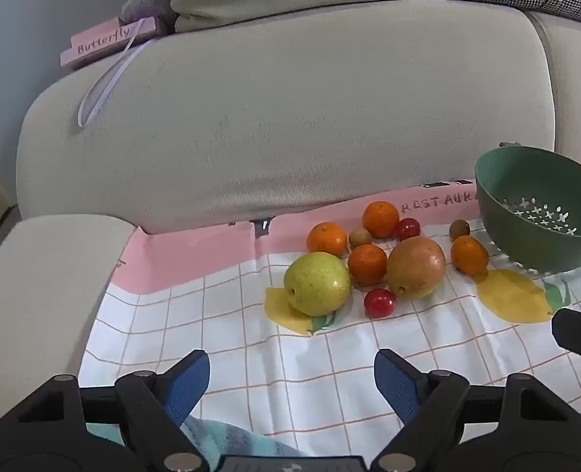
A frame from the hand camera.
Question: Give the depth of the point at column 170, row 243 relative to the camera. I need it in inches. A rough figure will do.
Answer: The camera is 21 inches from the point at column 170, row 243.

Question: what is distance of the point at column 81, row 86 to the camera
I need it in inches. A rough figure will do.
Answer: 20 inches or so.

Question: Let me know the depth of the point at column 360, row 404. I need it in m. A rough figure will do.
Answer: Depth: 0.30 meters.

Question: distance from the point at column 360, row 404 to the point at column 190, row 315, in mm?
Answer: I get 222 millimeters.

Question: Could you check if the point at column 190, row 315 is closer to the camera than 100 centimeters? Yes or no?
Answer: Yes.

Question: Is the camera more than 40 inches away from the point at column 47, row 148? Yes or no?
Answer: No.

